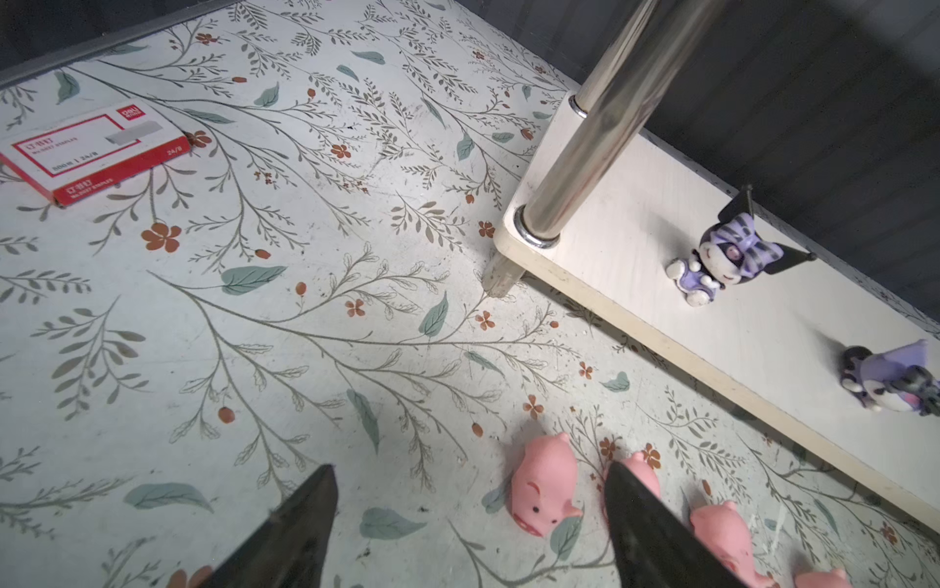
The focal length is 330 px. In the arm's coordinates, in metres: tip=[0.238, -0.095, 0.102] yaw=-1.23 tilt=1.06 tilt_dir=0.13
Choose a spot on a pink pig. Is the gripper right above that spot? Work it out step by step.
Pink pig: pixel (546, 474)
Going straight down, the gripper lands at: (404, 498)
Gap right in the image ≈ 0.069 m
Gap up in the image ≈ 0.009 m
Image right, in the arm's axes = (cos(yaw), sin(yaw)) = (cos(-1.23), sin(-1.23)) = (0.334, -0.942)
Image up, in the arm's axes = (-sin(yaw), cos(yaw)) = (0.942, 0.334)
Move = gap right × image right + gap up × image up = 0.069 × (0.334, -0.942) + 0.009 × (0.942, 0.334) = (0.032, -0.062) m
New position = tip + move = (0.238, -0.095) + (0.032, -0.062) = (0.270, -0.157) m
Length of the move = √(0.032² + (-0.062)²) = 0.070 m
Lined up (within 0.02 m)? 0.070 ≥ 0.02, so no
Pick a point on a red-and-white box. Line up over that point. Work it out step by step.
Red-and-white box: pixel (99, 148)
Going straight down, the gripper lands at: (404, 498)
Gap right in the image ≈ -0.186 m
Gap up in the image ≈ 0.157 m
Image right, in the arm's axes = (cos(yaw), sin(yaw)) = (cos(-1.23), sin(-1.23)) = (0.334, -0.942)
Image up, in the arm's axes = (-sin(yaw), cos(yaw)) = (0.942, 0.334)
Move = gap right × image right + gap up × image up = -0.186 × (0.334, -0.942) + 0.157 × (0.942, 0.334) = (0.086, 0.228) m
New position = tip + move = (0.238, -0.095) + (0.086, 0.228) = (0.324, 0.133) m
Length of the move = √(0.086² + 0.228²) = 0.244 m
Lined up before the move (within 0.02 m)? 0.244 ≥ 0.02, so no
